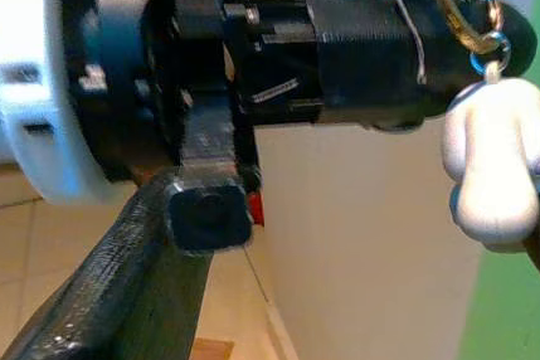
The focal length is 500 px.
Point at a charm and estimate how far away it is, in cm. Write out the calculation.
Pixel: (502, 166)
Opposite edges: (461, 227), (533, 85)
Apparent span = sqrt((533 - 461)^2 + (227 - 85)^2) = 159 px
Actual span: about 3.3 cm
Distance = focal length * actual span / apparent span = 500 * 3.3 / 159 = 10.4 cm
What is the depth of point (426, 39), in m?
0.12
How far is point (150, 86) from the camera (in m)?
0.10
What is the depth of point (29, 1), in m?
0.10
